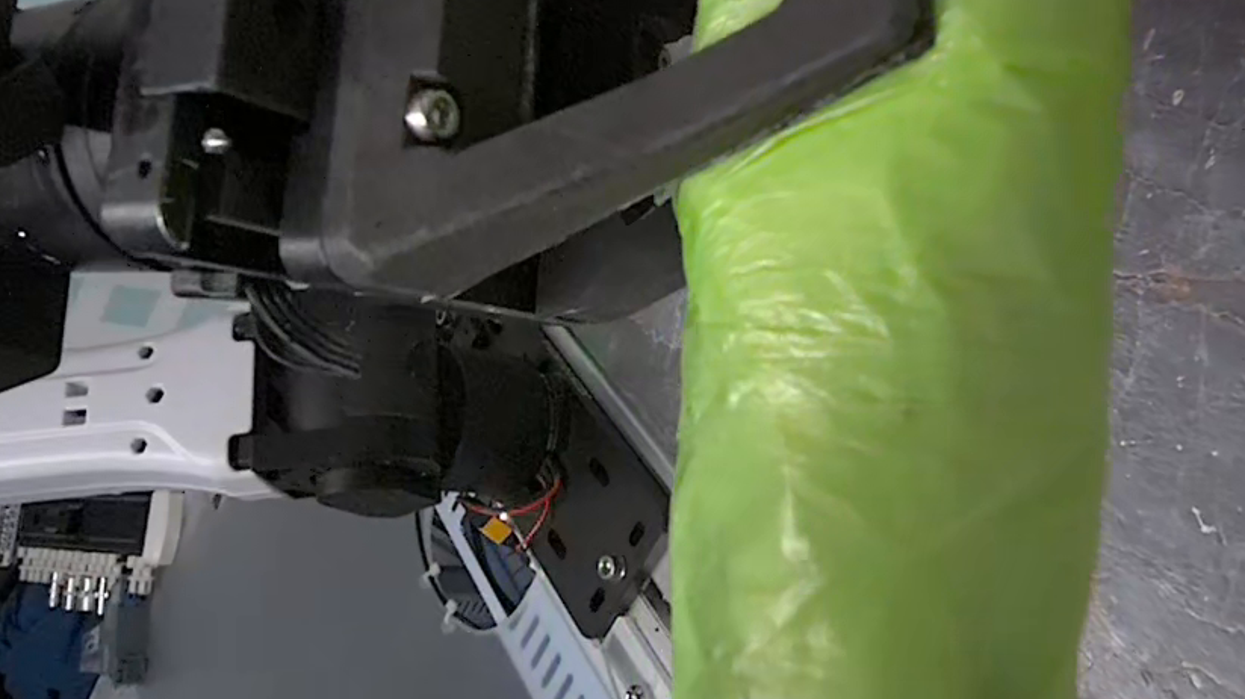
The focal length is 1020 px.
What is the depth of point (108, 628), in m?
0.760
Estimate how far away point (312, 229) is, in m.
0.138
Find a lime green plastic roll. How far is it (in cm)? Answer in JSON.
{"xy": [890, 460], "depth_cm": 11.1}
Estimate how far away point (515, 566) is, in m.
0.498
